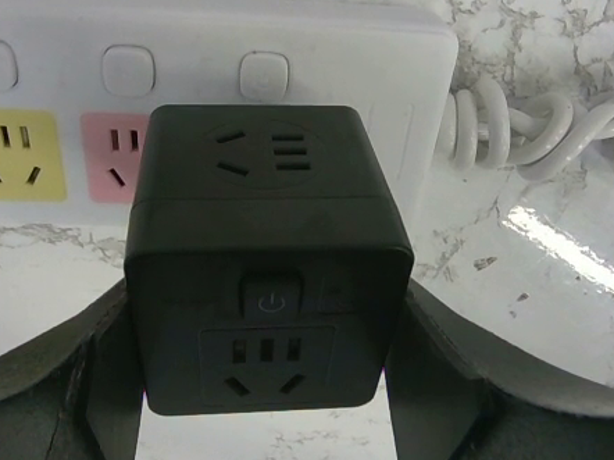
Compare the depth of the spot at <492, 435> and the spot at <371, 364>. Which is farther? The spot at <371, 364>.
Tell me the distance from the camera to the spot at <79, 117>. About 169mm.
Work out how far the black cube adapter plug near <261, 189> is from the camera's viewpoint. About 118mm.
What's the range from the camera to the spot at <609, 198>? About 247mm.
Say which is more distant from the camera: the spot at <52, 13> or the spot at <404, 314>. The spot at <52, 13>.
Distance of the spot at <241, 189> from camera < 200mm? Yes.
The black cube adapter plug near <261, 189> and the spot at <404, 314>: distance? About 41mm.
Estimate how far the spot at <492, 435> lies from the spot at <79, 117> in the physical scene. About 150mm.
